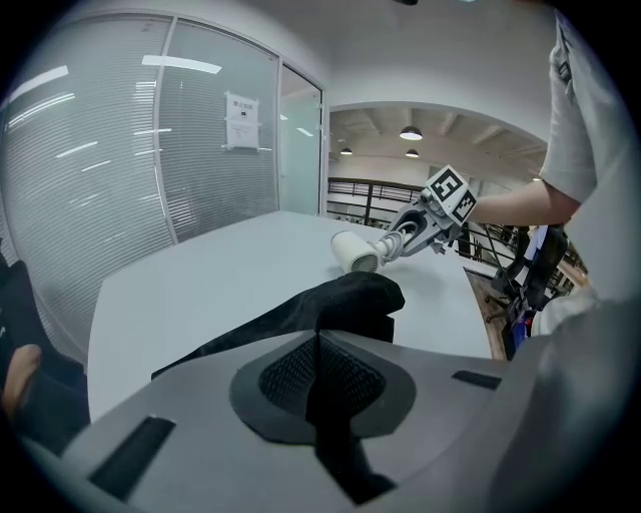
Which one is closer to the lens, the surface at (x=331, y=210) or the surface at (x=213, y=263), in this image?
(A) the surface at (x=213, y=263)
(B) the surface at (x=331, y=210)
A
Quick one: depth of the surface at (x=352, y=200)?
(A) 2525 mm
(B) 1270 mm
A
Compared to the surface at (x=192, y=228), how much farther from the lens is the surface at (x=392, y=166)?
(A) 6666 mm
(B) 1720 mm
(C) 3386 mm
C
whats closer to the camera the surface at (x=206, y=189) or the surface at (x=377, y=260)
(A) the surface at (x=377, y=260)
(B) the surface at (x=206, y=189)
A
